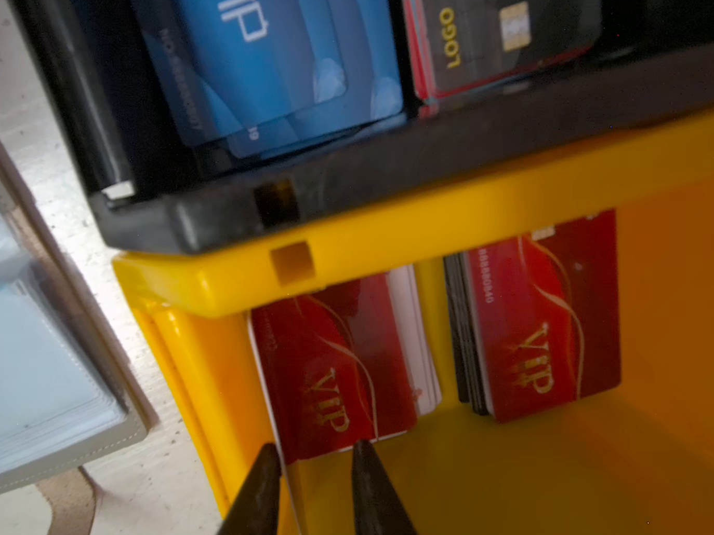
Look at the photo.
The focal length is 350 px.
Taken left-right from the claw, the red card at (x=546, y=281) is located 8.6 cm to the right.
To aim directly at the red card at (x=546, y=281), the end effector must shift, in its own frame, up.
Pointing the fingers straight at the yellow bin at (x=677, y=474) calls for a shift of 11.8 cm to the right and 2.0 cm down.
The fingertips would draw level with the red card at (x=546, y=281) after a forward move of 4.9 cm.
